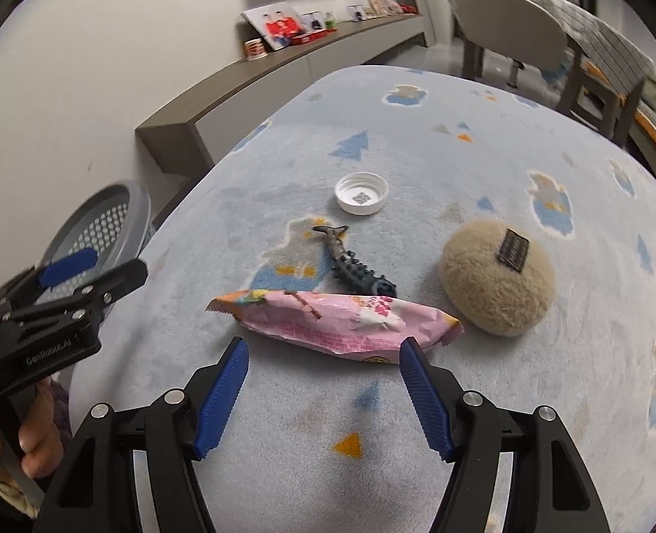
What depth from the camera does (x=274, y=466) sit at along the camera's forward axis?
0.117 metres

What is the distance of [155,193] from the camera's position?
79.1 cm

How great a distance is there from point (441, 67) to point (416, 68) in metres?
0.274

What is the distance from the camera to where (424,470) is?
10.6 cm

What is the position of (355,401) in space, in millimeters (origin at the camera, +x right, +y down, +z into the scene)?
(15, 72, 133)

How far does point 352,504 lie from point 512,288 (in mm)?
139

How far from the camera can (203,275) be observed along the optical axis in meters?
0.192

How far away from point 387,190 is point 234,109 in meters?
0.633

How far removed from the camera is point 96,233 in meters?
0.320

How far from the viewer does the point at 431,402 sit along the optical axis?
0.252ft

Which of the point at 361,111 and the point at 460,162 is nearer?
the point at 460,162

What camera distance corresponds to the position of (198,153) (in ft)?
1.970

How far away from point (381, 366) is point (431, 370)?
0.057 meters

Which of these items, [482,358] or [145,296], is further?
[145,296]

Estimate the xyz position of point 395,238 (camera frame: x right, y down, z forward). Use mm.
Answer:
(47, -20, 186)

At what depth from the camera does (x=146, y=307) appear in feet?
0.603

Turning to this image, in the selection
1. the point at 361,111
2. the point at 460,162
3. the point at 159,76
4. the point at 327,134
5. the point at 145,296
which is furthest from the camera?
the point at 159,76
